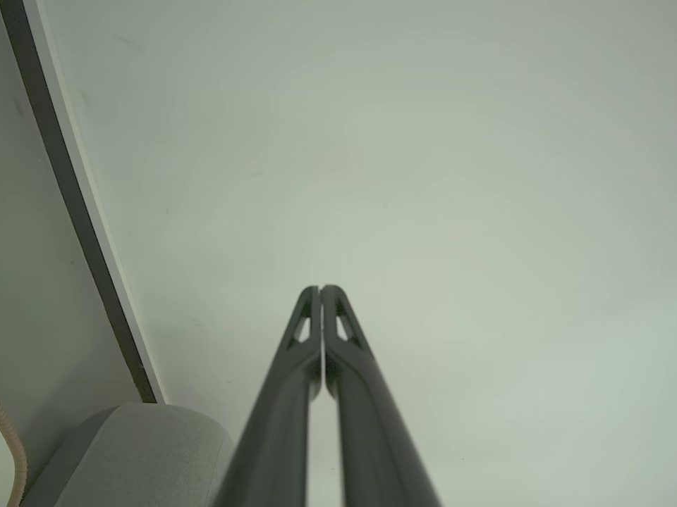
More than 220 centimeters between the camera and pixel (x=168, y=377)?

No.

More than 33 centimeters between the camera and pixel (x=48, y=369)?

Yes.

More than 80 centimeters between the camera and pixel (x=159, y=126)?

No.

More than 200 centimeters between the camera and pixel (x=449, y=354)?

No.

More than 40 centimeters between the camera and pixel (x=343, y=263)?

Yes.

